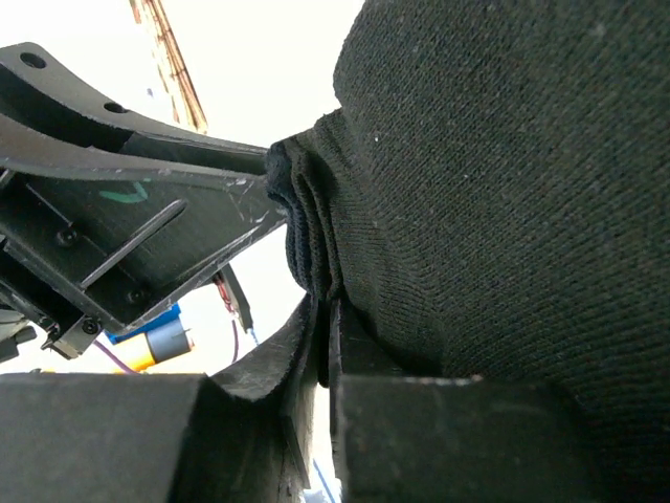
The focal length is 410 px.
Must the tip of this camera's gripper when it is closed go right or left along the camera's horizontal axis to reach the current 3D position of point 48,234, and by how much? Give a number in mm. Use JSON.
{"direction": "left", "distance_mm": 93}

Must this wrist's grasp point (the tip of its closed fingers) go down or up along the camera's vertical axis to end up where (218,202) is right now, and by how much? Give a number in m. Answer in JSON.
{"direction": "up", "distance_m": 0.033}

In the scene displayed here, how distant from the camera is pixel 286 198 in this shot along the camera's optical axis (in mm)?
126

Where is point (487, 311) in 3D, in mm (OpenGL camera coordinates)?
(28, -12, -79)

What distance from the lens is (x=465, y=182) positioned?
0.076m

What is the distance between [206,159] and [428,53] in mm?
98

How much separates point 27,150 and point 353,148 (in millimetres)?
97

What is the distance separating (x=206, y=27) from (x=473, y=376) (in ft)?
0.666

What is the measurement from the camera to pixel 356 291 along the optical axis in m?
0.125

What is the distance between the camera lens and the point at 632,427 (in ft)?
0.198

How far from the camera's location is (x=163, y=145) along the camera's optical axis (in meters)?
0.147

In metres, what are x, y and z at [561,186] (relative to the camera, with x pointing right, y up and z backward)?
(0.032, 0.009, -0.060)

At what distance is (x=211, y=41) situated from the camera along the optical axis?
0.204 m

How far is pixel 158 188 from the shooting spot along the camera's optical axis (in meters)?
0.127

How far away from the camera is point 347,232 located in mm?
120

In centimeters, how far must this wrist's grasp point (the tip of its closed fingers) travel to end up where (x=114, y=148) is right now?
9.8

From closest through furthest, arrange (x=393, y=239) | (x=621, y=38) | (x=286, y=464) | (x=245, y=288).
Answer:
1. (x=621, y=38)
2. (x=286, y=464)
3. (x=393, y=239)
4. (x=245, y=288)

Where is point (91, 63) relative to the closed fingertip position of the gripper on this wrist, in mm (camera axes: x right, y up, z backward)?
(-319, 258, -375)

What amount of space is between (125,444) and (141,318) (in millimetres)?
129

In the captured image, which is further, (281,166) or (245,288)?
(245,288)

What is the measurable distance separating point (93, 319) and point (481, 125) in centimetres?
14.4

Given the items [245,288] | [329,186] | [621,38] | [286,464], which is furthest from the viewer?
[245,288]

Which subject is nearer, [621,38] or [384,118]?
[621,38]

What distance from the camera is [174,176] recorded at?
0.399 ft

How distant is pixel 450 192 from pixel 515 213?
1.5 centimetres

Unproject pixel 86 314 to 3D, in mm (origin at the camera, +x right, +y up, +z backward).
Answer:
(-93, -24, -147)

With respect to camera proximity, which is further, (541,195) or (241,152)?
(241,152)
